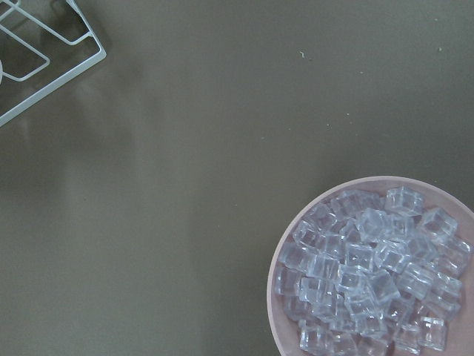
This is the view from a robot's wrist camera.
- Hey, how wide's the ice at [404, 200] in mm? A rough figure will do.
= 31
- In this picture, how far from the camera is the ice at [404, 200] in mm? A rough figure will do.
= 303
